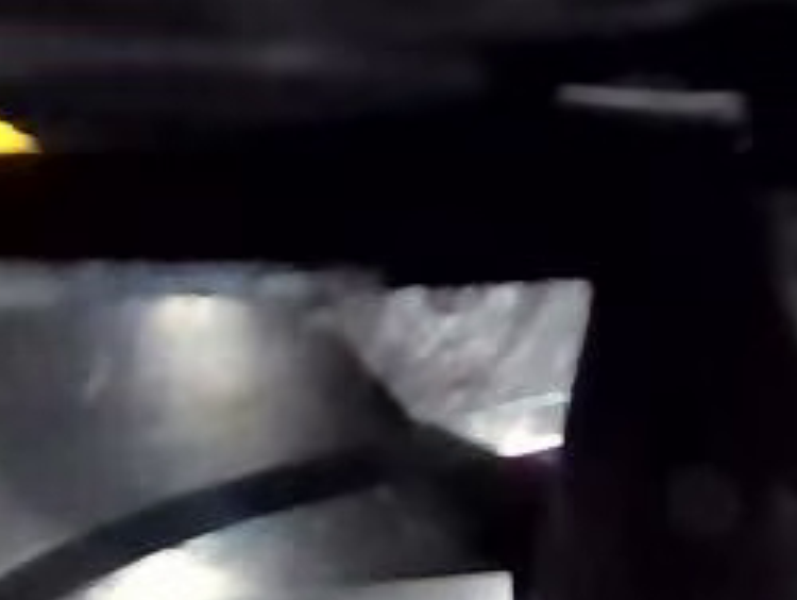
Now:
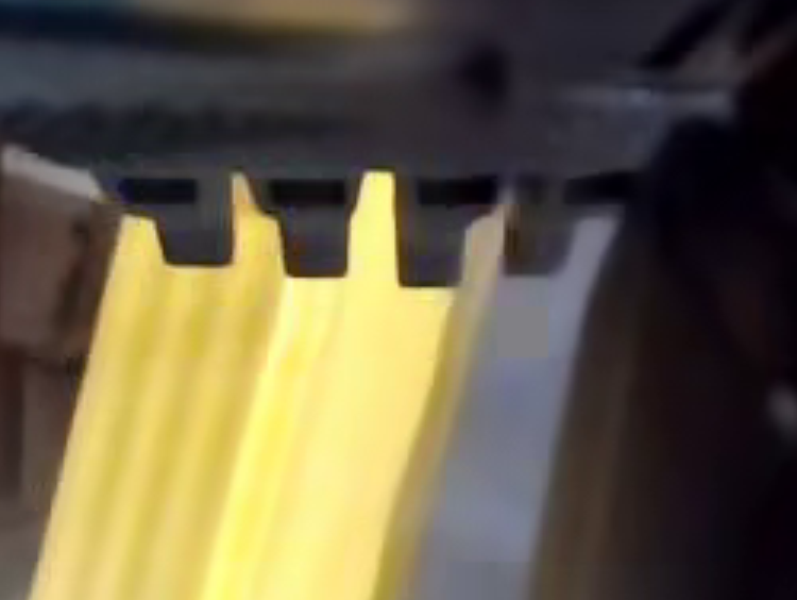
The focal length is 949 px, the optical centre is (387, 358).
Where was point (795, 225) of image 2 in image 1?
on the gripper
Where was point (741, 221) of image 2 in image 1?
on the gripper
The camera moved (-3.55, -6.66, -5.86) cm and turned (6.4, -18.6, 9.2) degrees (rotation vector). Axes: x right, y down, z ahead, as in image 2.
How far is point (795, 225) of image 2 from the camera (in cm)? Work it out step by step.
In image 1: it moves with the camera, so can't triangulate
Depth by eye: about 4.8 cm
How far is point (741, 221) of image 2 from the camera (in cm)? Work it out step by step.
In image 1: it moves with the camera, so can't triangulate
Depth by eye: about 5.2 cm
